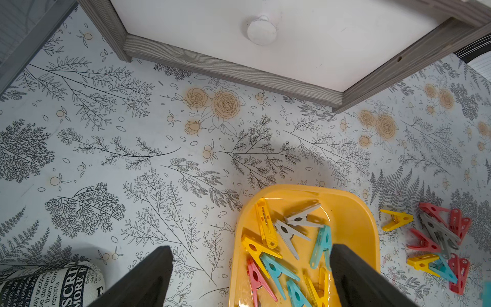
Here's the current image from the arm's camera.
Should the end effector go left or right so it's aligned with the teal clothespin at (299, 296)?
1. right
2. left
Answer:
1.
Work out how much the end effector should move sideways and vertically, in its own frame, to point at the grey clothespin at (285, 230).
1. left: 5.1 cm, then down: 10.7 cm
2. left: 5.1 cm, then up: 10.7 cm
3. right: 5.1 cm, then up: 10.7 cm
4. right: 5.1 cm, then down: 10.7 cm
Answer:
4.
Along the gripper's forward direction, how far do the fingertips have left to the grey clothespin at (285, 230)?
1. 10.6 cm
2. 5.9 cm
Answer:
1.
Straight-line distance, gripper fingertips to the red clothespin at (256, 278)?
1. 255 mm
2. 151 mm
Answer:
2.
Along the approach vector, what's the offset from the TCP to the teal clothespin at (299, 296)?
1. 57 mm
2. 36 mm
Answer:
1.
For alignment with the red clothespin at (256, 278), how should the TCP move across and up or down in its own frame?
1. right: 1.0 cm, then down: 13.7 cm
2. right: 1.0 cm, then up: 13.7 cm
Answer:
1.
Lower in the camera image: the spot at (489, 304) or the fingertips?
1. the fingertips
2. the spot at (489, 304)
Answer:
2.
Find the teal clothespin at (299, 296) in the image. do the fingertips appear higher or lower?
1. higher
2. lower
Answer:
1.
